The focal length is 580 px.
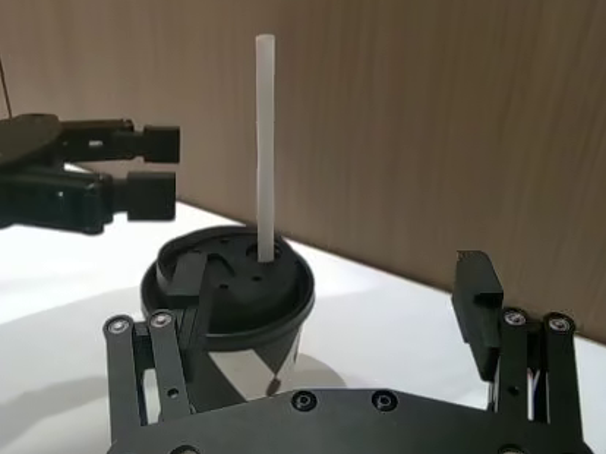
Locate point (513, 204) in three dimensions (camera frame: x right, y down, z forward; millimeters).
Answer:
(145, -16, 398)

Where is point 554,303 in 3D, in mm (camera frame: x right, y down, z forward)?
(178, 54, 413)

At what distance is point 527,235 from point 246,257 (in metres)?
0.21

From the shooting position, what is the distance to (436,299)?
0.45 m

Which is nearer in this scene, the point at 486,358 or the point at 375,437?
the point at 375,437

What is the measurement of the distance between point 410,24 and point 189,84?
0.685ft

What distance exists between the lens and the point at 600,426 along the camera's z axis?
0.35 meters

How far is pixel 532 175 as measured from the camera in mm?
383

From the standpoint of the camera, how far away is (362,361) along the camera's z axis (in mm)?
394

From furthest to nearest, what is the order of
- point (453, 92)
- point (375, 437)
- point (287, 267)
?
point (453, 92)
point (287, 267)
point (375, 437)

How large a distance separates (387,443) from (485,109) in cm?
31.1

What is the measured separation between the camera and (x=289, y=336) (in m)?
0.29

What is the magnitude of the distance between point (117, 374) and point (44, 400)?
0.25 meters

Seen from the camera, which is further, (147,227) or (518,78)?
(147,227)

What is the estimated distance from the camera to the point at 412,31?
1.257 ft

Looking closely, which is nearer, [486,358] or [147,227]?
[486,358]

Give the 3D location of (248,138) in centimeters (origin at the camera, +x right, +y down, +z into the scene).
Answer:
(-4.7, -7.6, 49.0)

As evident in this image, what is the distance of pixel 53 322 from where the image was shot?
0.41 meters

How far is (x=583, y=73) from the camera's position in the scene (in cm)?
34.2

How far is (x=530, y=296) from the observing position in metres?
0.42

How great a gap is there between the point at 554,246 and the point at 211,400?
0.25m

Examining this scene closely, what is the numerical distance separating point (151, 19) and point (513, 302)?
0.38 metres

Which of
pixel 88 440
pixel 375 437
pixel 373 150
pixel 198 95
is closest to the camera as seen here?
pixel 375 437
